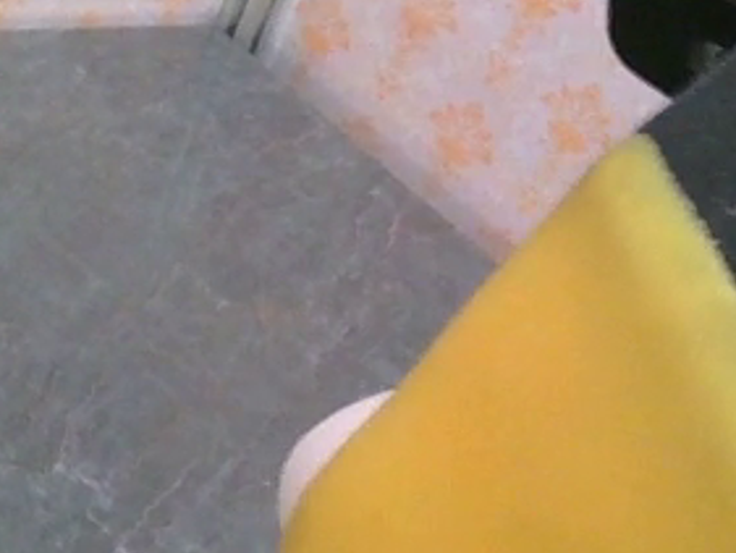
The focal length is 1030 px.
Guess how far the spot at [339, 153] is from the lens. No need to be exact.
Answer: 719 millimetres
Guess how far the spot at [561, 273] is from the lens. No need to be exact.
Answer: 63 millimetres
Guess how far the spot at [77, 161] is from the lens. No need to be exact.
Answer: 582 millimetres
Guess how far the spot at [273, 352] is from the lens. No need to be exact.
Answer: 522 millimetres
